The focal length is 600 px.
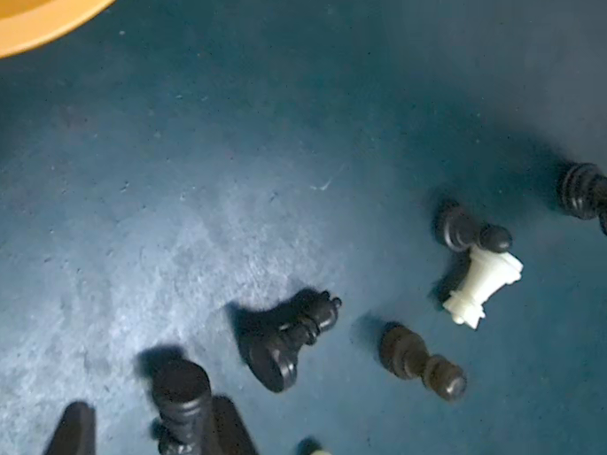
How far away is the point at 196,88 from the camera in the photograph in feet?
0.57

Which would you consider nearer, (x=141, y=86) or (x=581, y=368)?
(x=141, y=86)

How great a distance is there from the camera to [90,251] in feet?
0.54

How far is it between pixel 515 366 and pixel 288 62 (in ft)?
0.49

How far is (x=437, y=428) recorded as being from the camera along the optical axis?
0.833 ft

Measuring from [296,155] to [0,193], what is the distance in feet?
0.31

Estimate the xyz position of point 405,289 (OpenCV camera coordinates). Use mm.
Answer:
(32, 18, 233)

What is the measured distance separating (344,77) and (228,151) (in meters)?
0.05

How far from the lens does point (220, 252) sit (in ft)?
0.62

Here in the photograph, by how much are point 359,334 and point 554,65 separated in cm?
12.2

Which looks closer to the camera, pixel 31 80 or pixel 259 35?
pixel 31 80

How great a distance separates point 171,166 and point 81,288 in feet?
0.14

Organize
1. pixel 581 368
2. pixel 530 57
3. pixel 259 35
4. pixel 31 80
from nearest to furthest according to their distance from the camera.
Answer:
pixel 31 80 → pixel 259 35 → pixel 530 57 → pixel 581 368

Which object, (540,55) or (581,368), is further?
(581,368)

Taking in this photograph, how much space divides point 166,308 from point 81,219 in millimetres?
38

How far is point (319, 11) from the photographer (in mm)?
191

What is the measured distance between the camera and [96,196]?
0.535 feet

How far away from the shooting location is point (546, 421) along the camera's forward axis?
0.939ft

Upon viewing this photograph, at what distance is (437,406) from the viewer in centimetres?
25.2

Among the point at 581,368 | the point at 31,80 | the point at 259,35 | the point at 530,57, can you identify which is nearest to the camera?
the point at 31,80

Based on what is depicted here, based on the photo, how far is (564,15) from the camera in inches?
9.83

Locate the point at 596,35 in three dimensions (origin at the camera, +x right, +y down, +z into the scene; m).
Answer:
(0.110, -0.073, 0.261)

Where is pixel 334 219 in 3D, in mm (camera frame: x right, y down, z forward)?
(8, -3, 210)
